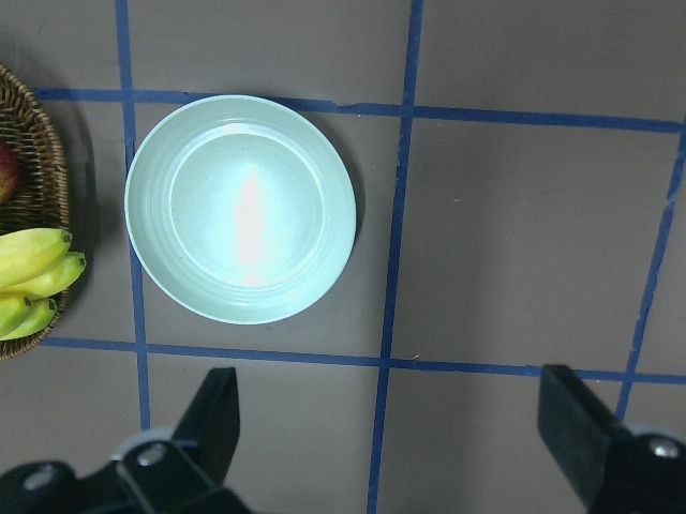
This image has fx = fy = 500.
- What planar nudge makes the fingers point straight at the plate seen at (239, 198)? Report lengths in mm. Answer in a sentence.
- The sideways and vertical offset from the gripper's axis to the plate seen at (239, 198) is 118 mm left and 29 mm up.
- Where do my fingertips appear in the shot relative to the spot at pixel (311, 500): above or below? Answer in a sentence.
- In the shot, the fingertips are above the spot at pixel (311, 500).
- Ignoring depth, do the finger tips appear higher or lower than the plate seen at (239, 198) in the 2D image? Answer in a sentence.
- In the 2D image, the finger tips appear lower than the plate seen at (239, 198).
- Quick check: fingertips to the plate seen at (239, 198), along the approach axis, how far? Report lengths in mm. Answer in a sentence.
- The gripper's remaining advance to be level with the plate seen at (239, 198) is 296 mm.
